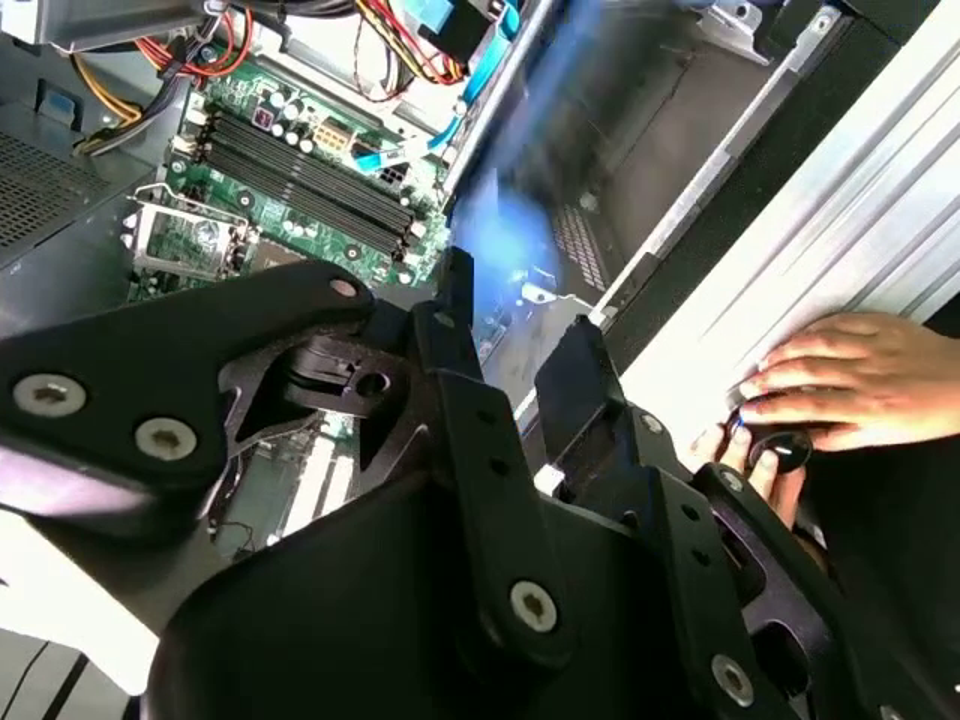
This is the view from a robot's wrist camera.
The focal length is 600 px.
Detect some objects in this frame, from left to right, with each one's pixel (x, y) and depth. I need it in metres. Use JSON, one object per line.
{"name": "black memory slot", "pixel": [225, 161], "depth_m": 0.361}
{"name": "green motherboard", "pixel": [284, 111], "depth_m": 0.347}
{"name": "black memory slot", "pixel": [338, 185], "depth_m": 0.368}
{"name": "red and yellow wire", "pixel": [455, 74], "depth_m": 0.305}

